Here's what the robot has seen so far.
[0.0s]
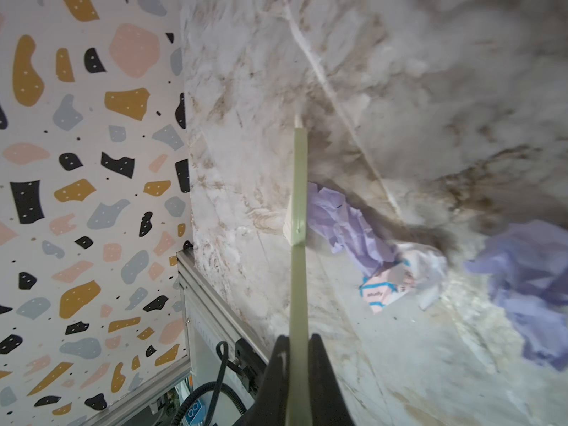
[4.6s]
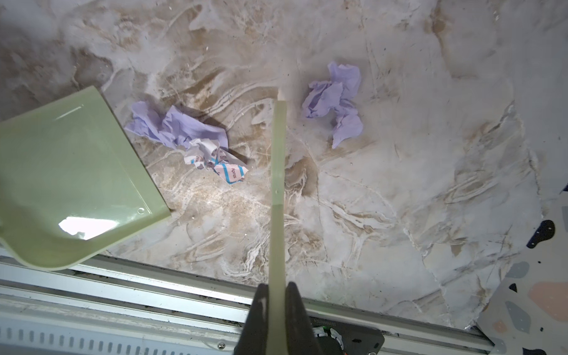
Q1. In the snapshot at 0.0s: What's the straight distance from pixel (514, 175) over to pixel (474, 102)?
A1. I get 0.037 metres.

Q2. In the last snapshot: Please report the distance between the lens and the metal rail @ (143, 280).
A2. Roughly 0.248 metres.

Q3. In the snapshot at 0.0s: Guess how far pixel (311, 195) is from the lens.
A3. It's roughly 0.186 metres from the lens.

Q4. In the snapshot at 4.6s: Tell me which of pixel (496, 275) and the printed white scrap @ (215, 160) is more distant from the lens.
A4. Probably pixel (496, 275).

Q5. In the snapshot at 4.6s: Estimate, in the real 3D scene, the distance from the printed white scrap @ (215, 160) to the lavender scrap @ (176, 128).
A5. approx 0.047 metres

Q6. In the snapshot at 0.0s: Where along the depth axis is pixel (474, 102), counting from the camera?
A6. It's roughly 0.108 metres from the lens.

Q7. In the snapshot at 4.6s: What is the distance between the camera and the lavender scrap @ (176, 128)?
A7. 0.203 metres, roughly.

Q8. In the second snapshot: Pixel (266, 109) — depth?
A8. About 0.214 metres from the camera.

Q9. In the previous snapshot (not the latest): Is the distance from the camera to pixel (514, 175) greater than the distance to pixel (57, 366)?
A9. no

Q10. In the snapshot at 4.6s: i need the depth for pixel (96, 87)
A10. 0.186 metres or so.

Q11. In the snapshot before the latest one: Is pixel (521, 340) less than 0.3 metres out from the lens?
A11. yes

